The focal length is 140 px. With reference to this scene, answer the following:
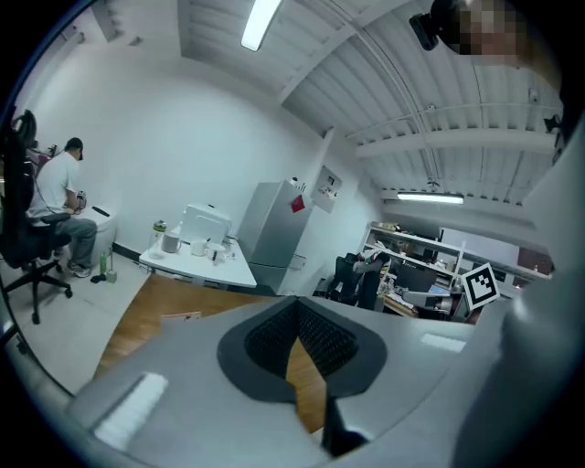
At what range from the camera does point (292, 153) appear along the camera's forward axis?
181.5cm

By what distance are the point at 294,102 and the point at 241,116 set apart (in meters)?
0.858

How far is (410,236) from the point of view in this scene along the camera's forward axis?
88.75 inches

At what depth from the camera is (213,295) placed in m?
0.518

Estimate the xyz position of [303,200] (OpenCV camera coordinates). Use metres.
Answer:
(0.096, -0.332, 1.450)

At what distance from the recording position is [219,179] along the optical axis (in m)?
1.465

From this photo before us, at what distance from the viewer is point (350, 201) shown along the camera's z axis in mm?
2382

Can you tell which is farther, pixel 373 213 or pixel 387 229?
pixel 373 213

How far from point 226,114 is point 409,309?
3.374m

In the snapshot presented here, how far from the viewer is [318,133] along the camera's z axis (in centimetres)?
196.4

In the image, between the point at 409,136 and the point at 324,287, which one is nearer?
the point at 409,136

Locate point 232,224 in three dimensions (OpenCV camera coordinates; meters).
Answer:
(-0.770, -0.091, 1.649)

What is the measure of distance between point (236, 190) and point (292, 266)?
1.309 meters

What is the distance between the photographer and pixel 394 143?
1.580 m

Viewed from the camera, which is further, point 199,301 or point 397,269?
point 397,269

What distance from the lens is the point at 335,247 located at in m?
2.454

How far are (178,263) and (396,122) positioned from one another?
8.769 feet
